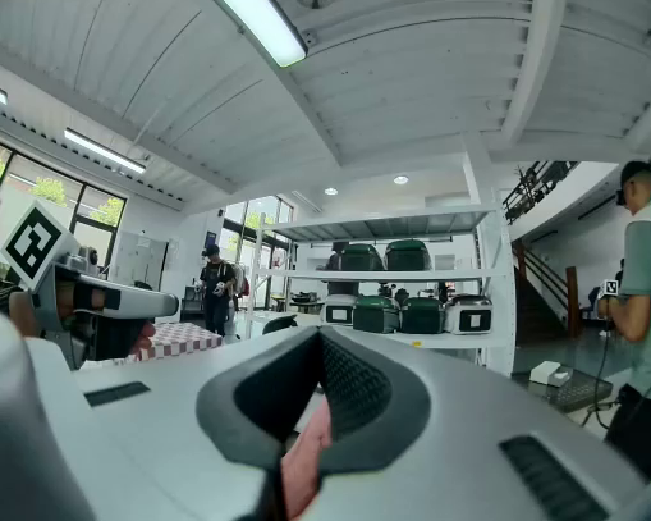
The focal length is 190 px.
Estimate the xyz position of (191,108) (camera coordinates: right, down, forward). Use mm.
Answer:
(-1355, -1474, 1327)

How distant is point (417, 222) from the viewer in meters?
1.392

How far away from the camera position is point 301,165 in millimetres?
2388

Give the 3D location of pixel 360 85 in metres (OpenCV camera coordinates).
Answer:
(0.291, -1.416, 1.188)

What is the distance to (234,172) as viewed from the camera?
8.478 ft

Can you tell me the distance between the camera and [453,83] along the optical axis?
3.316 feet

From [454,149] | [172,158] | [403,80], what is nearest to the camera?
[403,80]

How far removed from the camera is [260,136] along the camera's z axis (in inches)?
72.35

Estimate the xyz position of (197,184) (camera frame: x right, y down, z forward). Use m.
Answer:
(-2.367, -1.334, 2.987)

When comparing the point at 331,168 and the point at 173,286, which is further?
the point at 173,286

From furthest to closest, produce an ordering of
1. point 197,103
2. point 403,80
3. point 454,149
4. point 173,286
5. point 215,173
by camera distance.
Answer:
point 173,286, point 215,173, point 454,149, point 197,103, point 403,80

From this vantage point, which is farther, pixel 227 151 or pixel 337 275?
pixel 227 151

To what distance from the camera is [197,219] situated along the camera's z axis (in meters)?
4.170

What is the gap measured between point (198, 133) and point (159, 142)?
678 mm

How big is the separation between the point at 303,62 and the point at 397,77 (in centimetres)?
74.6

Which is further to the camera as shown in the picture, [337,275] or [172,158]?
[172,158]

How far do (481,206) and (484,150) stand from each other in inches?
37.51

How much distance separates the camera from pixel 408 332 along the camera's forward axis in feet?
4.161

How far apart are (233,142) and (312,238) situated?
4.991 feet

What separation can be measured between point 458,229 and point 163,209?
16.976ft

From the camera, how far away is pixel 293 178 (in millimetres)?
2414

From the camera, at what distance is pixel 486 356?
1278 millimetres

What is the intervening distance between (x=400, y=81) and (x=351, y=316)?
6.456ft
